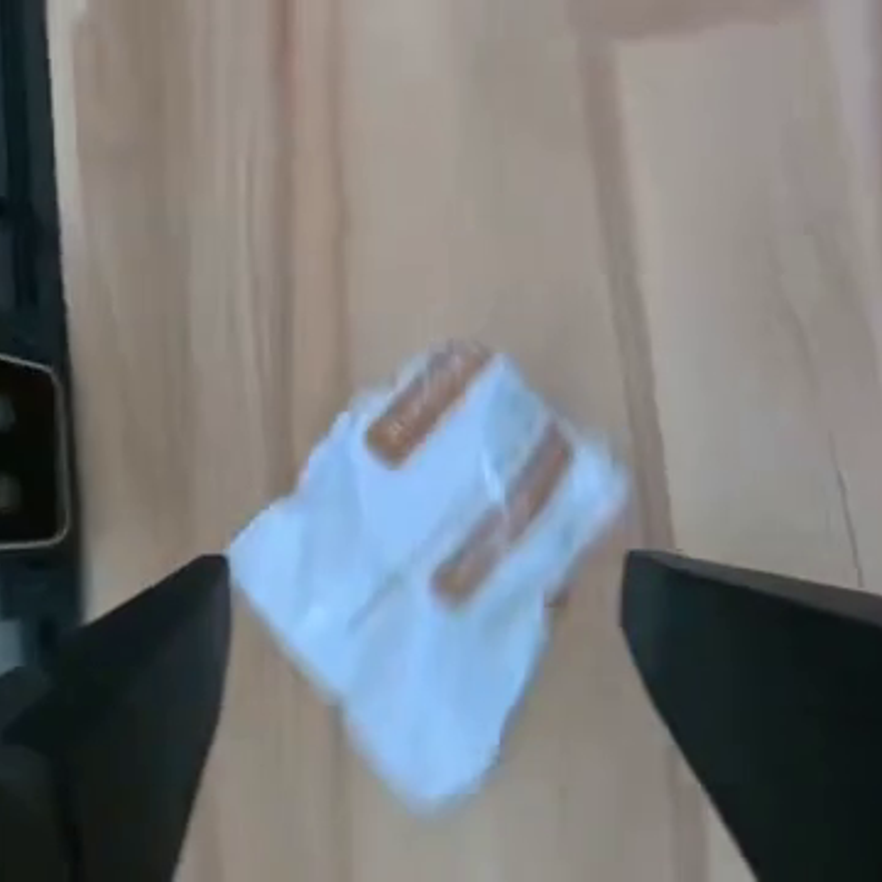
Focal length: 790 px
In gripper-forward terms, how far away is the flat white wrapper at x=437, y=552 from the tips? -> About 4.6 centimeters.
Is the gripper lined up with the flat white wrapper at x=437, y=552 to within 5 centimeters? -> Yes.
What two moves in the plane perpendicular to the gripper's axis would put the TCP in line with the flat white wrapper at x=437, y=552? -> Right by 0.7 centimeters / down by 2.0 centimeters.
